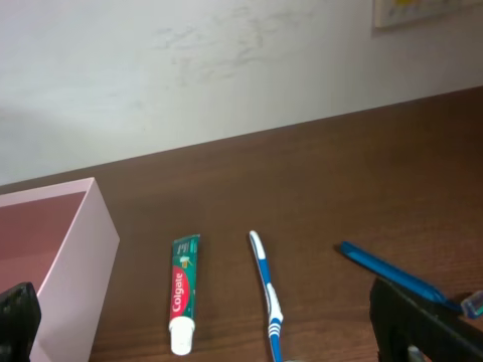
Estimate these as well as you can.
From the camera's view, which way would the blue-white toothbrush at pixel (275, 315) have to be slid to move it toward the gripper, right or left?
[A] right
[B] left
[B] left

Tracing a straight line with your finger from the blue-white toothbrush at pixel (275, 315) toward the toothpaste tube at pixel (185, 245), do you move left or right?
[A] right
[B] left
[B] left

